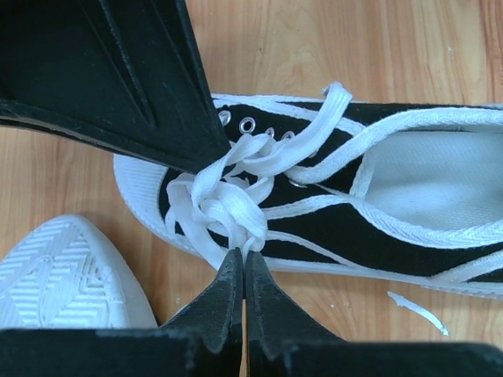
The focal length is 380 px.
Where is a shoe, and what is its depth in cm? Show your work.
Location: (448, 198)
Endpoints: (356, 275), (376, 104)
Size in pixels = sqrt((376 - 356)**2 + (275 - 104)**2) = 172 px
Actual size ~ 7.3 cm
Distance = focal length * actual size / size in pixels = 380 * 7.3 / 172 = 16.1 cm
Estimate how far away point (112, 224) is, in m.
0.270
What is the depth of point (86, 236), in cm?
23.0
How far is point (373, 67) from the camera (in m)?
0.222
